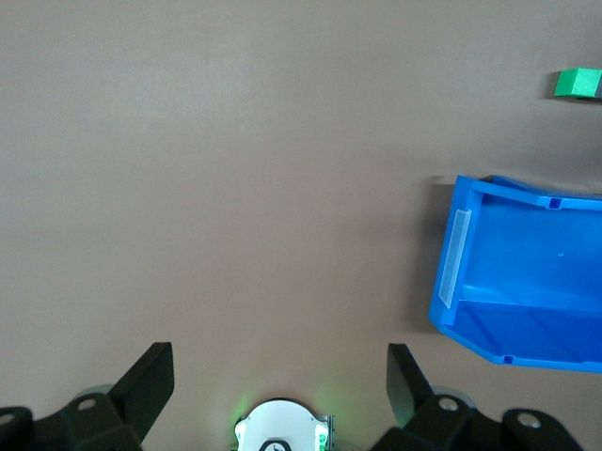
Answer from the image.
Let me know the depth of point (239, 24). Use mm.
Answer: About 520 mm
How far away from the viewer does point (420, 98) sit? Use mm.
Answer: About 539 mm
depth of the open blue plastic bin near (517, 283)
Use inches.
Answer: About 24.5 in
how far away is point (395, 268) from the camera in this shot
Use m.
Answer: About 0.624 m
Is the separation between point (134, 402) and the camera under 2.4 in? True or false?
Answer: False
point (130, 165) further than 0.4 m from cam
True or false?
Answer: True
